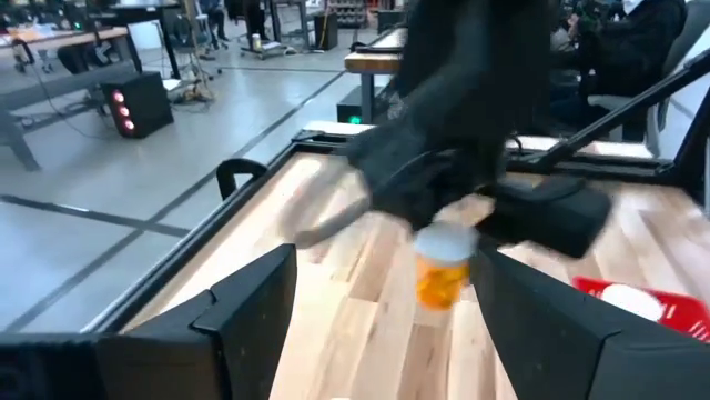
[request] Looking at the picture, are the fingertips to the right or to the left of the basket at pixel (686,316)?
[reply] left
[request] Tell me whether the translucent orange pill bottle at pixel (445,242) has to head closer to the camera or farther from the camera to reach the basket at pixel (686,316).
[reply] farther
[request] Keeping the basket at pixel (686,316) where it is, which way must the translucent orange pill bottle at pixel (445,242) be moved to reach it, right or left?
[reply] right
